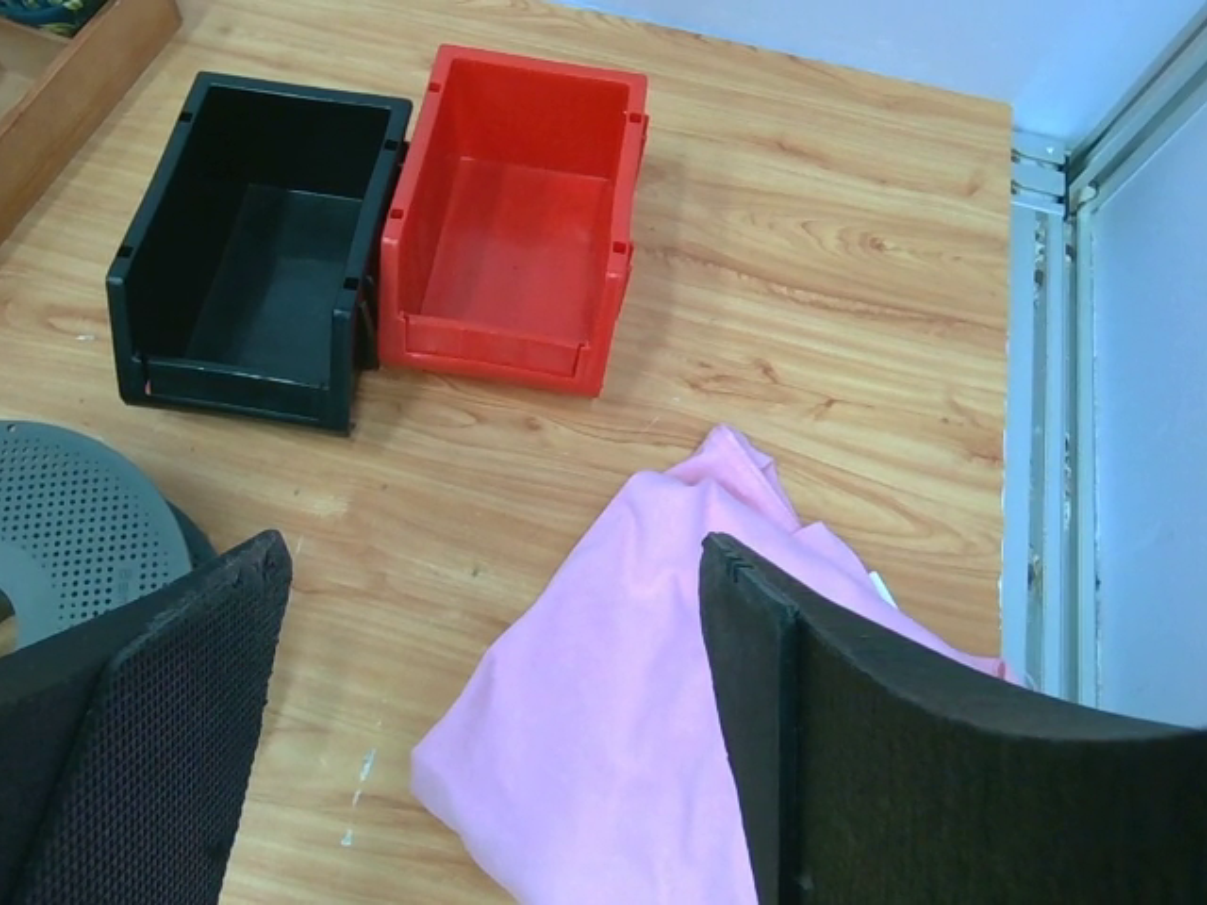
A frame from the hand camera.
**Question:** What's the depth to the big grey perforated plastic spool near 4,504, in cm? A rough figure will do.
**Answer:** Its depth is about 35 centimeters.

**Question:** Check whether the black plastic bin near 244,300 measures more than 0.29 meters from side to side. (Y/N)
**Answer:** N

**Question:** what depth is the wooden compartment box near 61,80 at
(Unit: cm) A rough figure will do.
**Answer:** I'd say 48 centimeters.

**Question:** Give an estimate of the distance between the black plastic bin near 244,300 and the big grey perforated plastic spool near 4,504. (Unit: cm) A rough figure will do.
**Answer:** Estimated: 18 centimeters.

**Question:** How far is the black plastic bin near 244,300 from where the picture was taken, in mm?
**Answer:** It's 472 millimeters away.

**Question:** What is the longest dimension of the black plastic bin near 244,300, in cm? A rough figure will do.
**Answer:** About 18 centimeters, I think.

